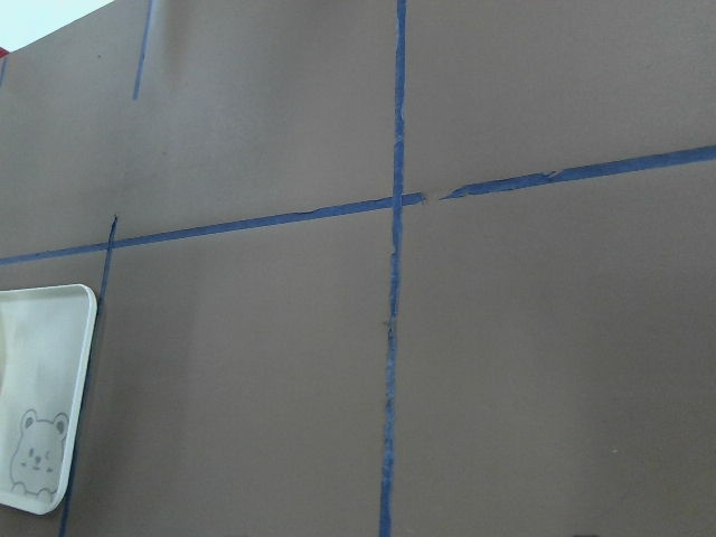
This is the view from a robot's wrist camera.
Does the point at <629, 383> fall at a range of less than 45 centimetres from the camera?
Yes.
Does the point at <578, 177> fall at a range of less than 20 centimetres from the camera?
No.
Does the point at <535, 103> fall at a range of less than 24 centimetres from the camera?
No.
Does the point at <433, 254> fall at a range of less than 60 centimetres from the camera?
Yes.
Does the point at <344, 331> fall at a range of less than 80 centimetres from the camera?
Yes.
Does the point at <197, 330> fall at a range of less than 130 centimetres from the camera?
Yes.
Checking: how far is the point at <578, 177> from the point at <535, 103>? (in cm) Spell it out.
Eight centimetres.
How much distance separates the camera from the point at <546, 91>? (in cm) Spell it out.
Forty-two centimetres.
